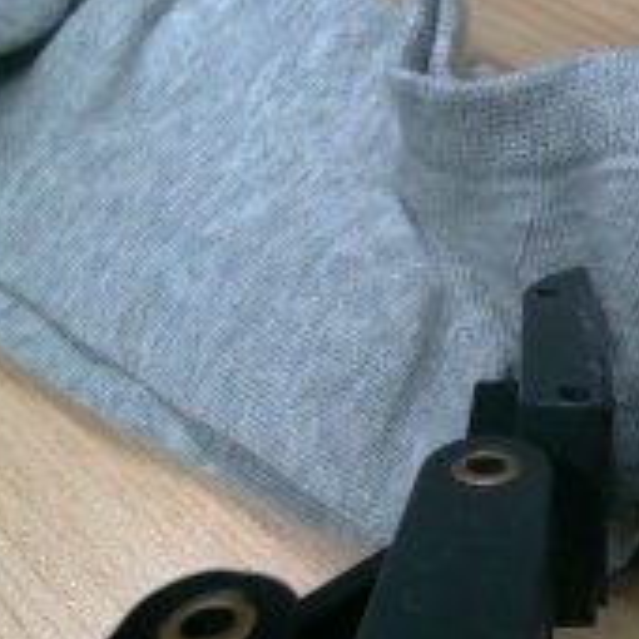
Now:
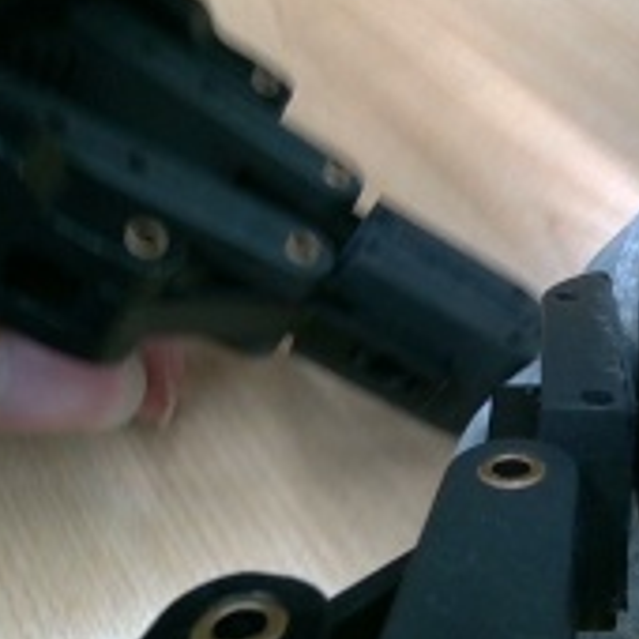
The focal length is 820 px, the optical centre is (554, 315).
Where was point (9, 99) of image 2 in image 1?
moved
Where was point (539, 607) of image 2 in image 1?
on the gripper
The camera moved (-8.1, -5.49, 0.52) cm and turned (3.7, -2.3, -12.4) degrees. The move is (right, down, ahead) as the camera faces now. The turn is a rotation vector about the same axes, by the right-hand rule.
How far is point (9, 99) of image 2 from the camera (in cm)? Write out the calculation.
Match in image 1: it moved, so can't triangulate
Estimated depth ~ 9.8 cm
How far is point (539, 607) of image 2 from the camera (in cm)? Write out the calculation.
Match in image 1: it moves with the camera, so can't triangulate
Estimated depth ~ 5.4 cm
